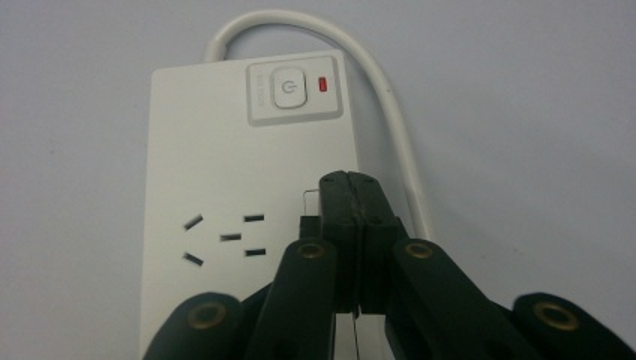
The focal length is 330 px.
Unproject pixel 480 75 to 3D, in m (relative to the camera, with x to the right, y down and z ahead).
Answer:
(0.081, -0.051, 0.161)

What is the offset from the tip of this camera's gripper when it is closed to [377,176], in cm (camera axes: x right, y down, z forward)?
(1.9, -0.8, 3.8)

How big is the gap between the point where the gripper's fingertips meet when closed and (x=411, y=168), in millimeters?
41

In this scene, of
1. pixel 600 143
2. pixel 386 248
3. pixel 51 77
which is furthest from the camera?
pixel 51 77

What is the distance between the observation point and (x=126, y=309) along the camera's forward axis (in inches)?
5.53

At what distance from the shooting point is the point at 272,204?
0.12m

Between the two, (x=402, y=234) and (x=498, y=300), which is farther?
(x=498, y=300)

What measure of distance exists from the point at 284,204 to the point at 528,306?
8.4 centimetres

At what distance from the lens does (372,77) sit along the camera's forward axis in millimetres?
155

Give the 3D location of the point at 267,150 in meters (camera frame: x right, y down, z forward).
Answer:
(-0.020, -0.011, 0.130)

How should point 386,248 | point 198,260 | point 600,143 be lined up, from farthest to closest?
point 600,143, point 198,260, point 386,248

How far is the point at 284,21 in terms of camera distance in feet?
0.56

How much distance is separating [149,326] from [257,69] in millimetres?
107

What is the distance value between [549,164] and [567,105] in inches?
1.26

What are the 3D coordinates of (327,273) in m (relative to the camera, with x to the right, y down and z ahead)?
(0.002, 0.019, 0.065)

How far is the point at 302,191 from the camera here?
0.408 feet

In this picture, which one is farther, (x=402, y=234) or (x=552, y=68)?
(x=552, y=68)

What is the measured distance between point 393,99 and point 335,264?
102 mm

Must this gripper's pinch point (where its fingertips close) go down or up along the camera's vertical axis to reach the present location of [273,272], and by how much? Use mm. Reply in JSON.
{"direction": "down", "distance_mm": 27}

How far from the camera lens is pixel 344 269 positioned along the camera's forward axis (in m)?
0.08

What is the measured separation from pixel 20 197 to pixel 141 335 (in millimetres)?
103

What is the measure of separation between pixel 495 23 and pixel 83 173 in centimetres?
22.1

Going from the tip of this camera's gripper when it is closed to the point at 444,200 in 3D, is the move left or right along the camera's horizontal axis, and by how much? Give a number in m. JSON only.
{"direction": "right", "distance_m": 0.048}

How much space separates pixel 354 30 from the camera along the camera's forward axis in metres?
0.17

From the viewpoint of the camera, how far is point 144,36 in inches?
7.01

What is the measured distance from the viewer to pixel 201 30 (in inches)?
6.97

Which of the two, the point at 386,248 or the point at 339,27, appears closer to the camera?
the point at 386,248
